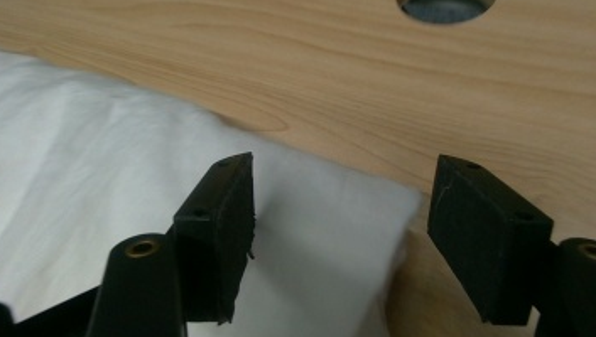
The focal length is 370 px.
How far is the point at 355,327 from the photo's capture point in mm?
95

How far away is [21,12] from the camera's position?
0.27 meters

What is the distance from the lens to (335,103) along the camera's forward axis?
16.6 cm

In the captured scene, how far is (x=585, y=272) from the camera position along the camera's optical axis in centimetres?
6.0

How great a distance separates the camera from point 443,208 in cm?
9.2

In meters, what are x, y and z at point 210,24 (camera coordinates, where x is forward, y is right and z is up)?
(0.214, -0.051, 0.084)

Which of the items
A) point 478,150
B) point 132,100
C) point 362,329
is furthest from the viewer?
point 132,100

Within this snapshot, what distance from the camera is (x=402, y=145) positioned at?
149 millimetres

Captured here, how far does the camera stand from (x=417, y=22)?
0.18 meters

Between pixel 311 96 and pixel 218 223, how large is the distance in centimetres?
11.3

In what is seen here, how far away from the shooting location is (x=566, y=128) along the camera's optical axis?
135 millimetres

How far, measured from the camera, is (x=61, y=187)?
178mm

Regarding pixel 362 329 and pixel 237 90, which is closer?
pixel 362 329

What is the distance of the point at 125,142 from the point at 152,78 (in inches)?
1.68

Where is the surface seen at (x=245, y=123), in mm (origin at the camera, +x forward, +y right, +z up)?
(173, -24, 21)

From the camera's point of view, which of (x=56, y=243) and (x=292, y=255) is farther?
(x=56, y=243)

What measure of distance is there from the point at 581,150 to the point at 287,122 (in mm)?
115

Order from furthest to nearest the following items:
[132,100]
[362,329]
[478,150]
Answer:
[132,100]
[478,150]
[362,329]

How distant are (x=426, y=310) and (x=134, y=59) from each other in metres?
0.20

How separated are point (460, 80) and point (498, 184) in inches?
3.56

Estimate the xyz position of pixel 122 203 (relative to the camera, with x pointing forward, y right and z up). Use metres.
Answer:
(0.163, -0.077, -0.015)

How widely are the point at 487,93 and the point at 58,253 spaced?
0.640 ft

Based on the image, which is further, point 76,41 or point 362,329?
point 76,41
